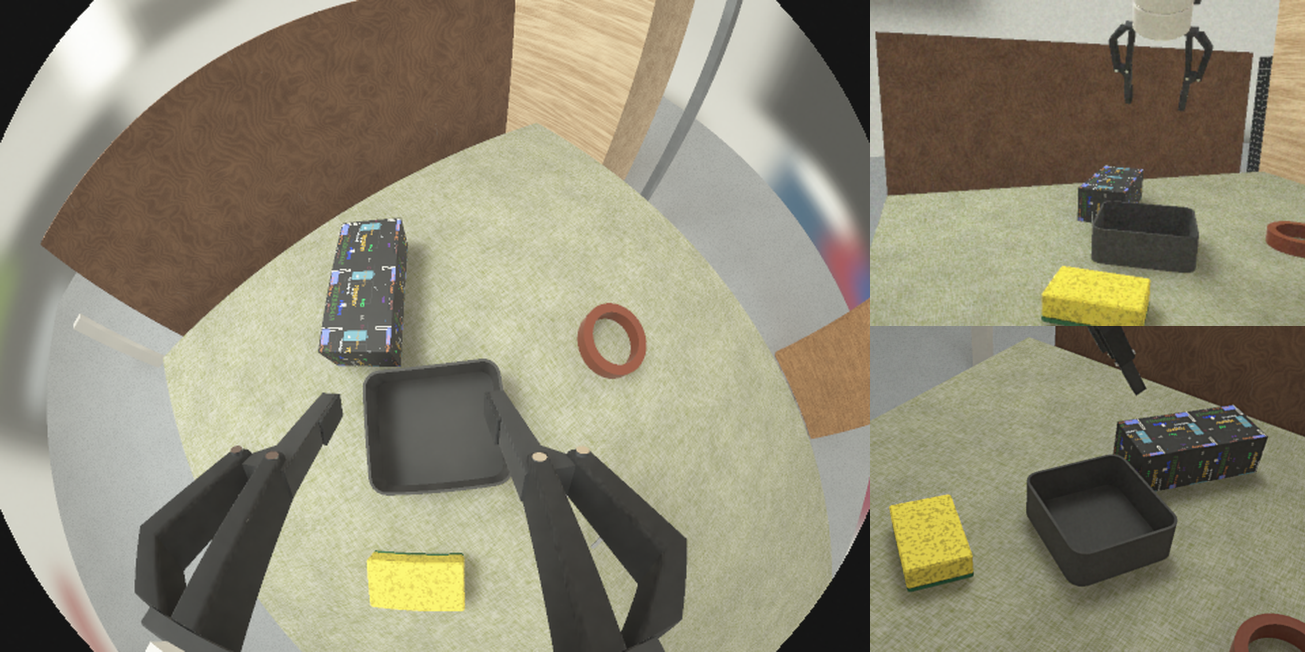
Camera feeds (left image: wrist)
How far must you still advance to be level with the roll of tape @ (x=626, y=326), in centimeters? Number only.
Answer:
22.4
How far must the arm move sideways so the gripper is aligned with the roll of tape @ (x=626, y=326), in centimeters?
Answer:
right: 29.4
From the jaws, how far left or right is the box @ (x=366, y=295), in centimeters?
Answer:
left: 6.8
Along the tool's pointing axis, how far past the tip is the bin @ (x=431, y=429), in centimeters? Number only.
Answer:
18.5
how far till the fingertips are even with the sponge @ (x=416, y=580)
Measure in centimeters. Number only.
Answer:
5.6
